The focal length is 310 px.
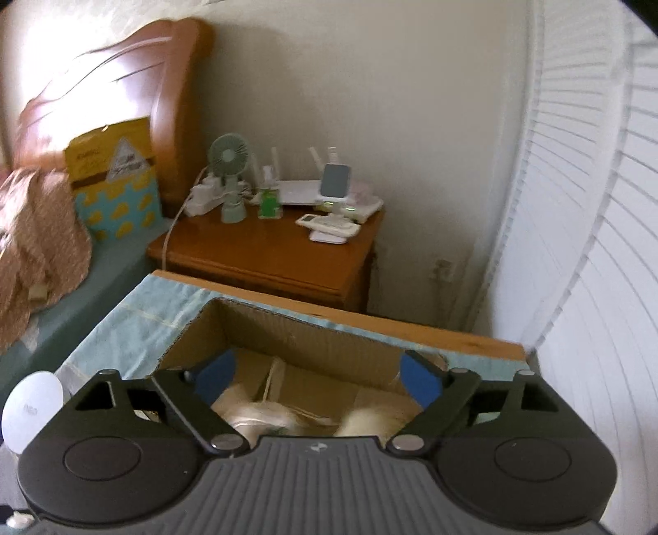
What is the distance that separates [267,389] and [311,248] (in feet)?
1.240

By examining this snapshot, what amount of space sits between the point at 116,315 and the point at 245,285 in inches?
9.78

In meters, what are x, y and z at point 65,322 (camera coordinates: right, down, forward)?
(-0.527, 0.079, 0.467)

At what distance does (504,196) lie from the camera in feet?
2.173

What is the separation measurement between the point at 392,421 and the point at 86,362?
14.44 inches

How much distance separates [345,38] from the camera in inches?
22.89

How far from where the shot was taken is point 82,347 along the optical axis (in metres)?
0.316

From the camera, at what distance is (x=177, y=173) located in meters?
0.716

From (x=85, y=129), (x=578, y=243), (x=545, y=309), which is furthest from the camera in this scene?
(x=85, y=129)

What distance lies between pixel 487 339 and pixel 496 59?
0.654 m

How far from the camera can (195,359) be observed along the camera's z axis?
0.880 feet

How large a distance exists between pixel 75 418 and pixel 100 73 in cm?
127.8

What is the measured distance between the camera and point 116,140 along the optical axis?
576mm

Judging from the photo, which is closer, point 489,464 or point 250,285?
point 489,464

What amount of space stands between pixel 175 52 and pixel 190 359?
0.827 m

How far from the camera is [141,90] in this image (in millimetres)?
666

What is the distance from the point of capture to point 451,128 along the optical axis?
0.636 meters

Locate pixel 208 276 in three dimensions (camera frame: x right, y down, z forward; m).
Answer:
(-0.222, -0.015, 0.583)

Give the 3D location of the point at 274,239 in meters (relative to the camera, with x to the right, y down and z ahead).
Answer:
(-0.096, -0.094, 0.642)

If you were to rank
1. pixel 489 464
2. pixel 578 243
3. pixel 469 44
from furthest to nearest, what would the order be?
pixel 469 44 > pixel 578 243 > pixel 489 464

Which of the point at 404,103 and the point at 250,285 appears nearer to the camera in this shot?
the point at 250,285

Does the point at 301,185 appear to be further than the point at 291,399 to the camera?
Yes

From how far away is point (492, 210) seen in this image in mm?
701
